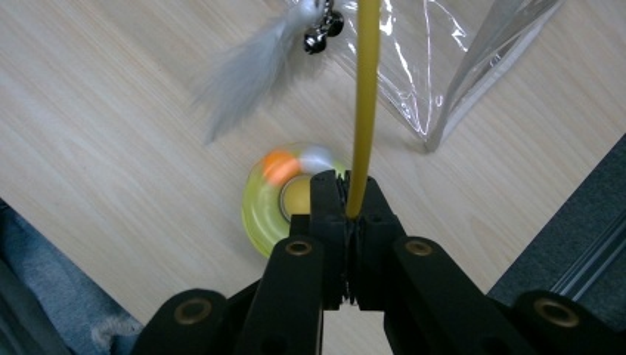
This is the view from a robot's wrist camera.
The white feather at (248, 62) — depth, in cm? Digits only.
26.8
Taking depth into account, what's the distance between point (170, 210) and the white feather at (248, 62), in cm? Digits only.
13.8
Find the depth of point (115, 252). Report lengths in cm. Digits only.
25.6
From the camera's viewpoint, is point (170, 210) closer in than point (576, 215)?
Yes
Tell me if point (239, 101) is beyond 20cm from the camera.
Yes
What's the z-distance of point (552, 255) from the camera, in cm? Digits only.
96.4
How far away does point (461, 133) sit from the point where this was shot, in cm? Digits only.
28.3
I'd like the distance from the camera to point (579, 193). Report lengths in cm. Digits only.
97.3
